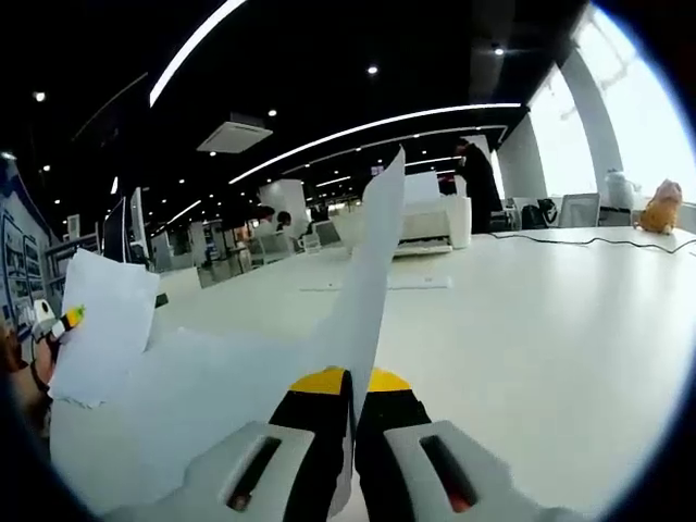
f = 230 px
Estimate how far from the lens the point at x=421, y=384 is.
6.1 in

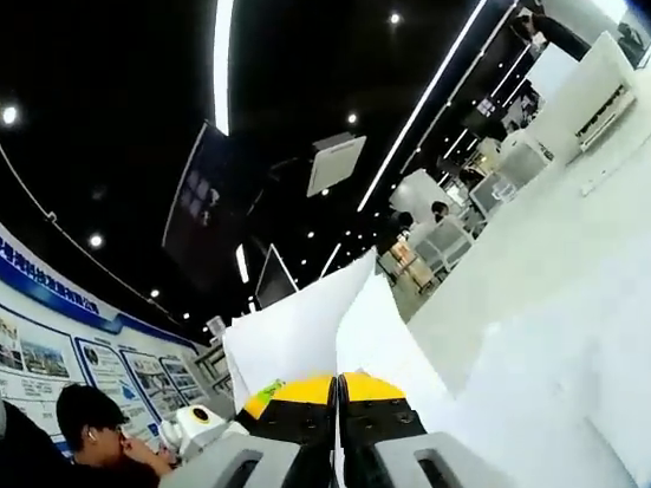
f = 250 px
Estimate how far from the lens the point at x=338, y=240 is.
218.9 in

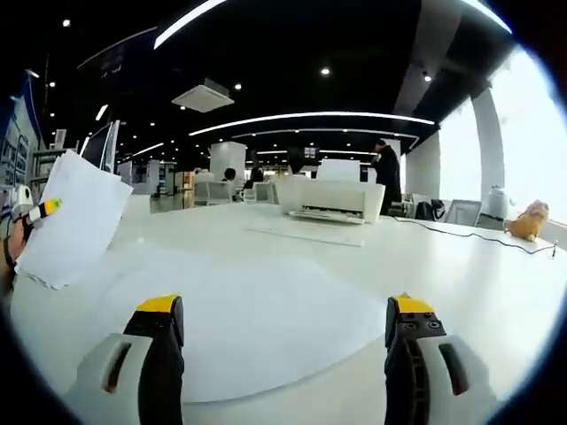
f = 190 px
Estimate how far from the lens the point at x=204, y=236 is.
15.5 in

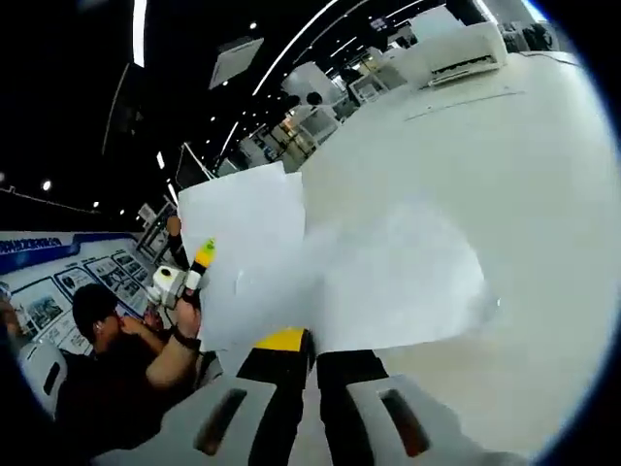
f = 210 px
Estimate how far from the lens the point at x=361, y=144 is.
18.2 in

